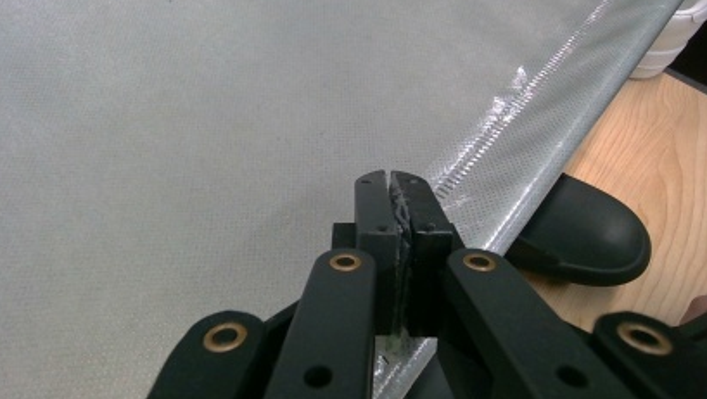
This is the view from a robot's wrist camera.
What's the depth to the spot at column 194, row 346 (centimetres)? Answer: Around 5.7 cm.
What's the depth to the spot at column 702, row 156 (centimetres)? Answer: Around 38.2 cm.
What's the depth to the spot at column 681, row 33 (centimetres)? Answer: Around 37.1 cm.
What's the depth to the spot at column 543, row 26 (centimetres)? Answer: Around 16.1 cm.
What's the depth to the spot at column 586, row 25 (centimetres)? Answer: Around 16.3 cm.
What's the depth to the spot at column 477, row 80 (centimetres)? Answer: Around 15.4 cm.
